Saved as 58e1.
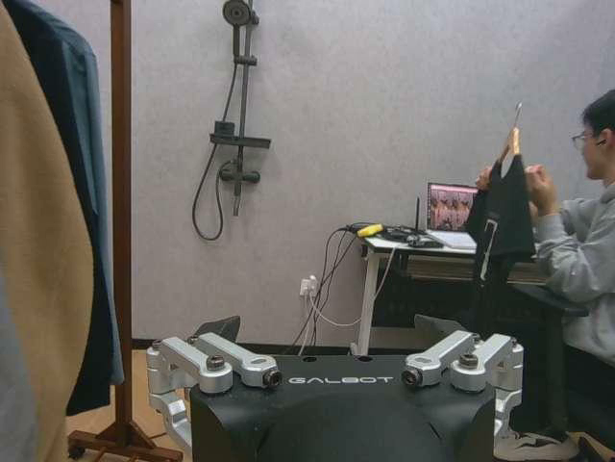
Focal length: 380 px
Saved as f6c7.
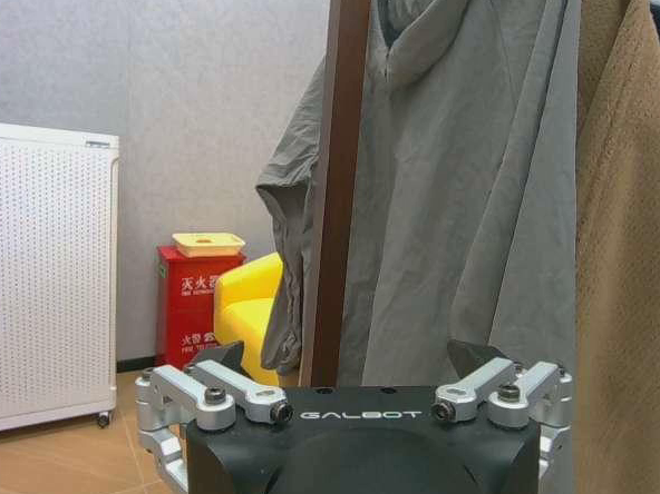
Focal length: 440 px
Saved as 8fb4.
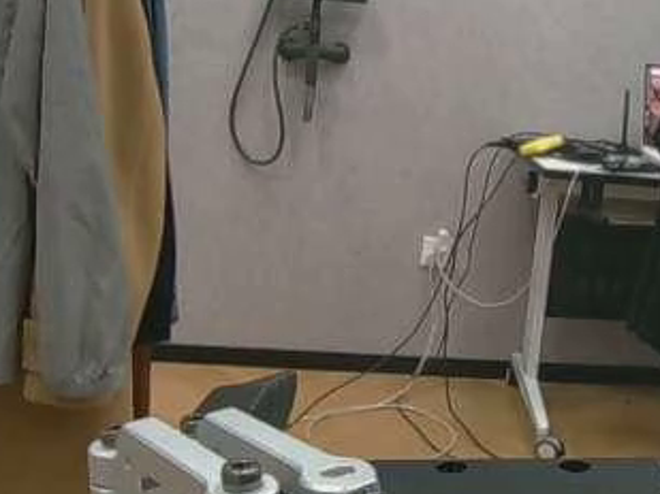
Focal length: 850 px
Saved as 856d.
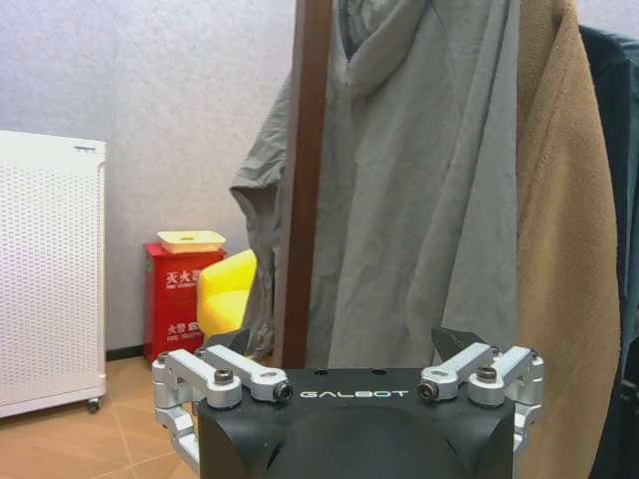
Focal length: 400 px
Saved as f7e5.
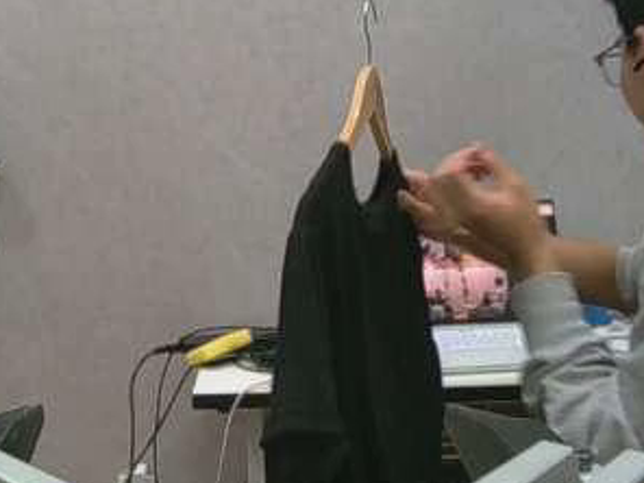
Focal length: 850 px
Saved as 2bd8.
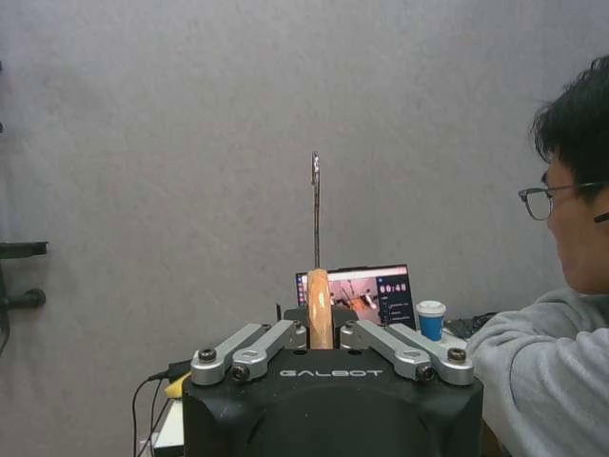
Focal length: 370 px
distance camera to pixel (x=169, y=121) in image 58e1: 5.9 ft
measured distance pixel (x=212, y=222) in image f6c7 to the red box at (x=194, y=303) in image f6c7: 1.5 ft
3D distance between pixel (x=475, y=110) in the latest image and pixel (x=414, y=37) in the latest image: 1.1 ft
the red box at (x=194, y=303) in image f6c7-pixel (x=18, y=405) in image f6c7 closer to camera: pixel (x=18, y=405) in image f6c7
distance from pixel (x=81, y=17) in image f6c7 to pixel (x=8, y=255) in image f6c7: 3.3 ft
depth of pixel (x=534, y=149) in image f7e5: 6.1 ft
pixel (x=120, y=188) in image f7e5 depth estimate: 5.9 ft
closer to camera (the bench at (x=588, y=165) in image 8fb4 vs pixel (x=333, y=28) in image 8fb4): the bench at (x=588, y=165) in image 8fb4
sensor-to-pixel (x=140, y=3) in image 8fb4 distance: 3.3 ft
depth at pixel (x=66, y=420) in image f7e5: 5.9 ft
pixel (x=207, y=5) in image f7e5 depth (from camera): 5.8 ft
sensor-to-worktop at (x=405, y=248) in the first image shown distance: 4.9 ft
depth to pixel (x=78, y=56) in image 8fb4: 2.9 ft
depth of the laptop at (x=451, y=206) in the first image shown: 6.0 ft
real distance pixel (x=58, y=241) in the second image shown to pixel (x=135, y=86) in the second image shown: 2.6 ft
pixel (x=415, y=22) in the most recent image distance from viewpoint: 4.1 ft
